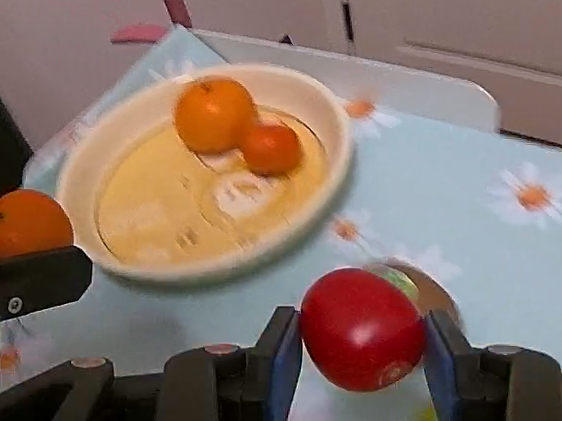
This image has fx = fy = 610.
A gripper closing on the red tomato needs an opening of about 26 mm.
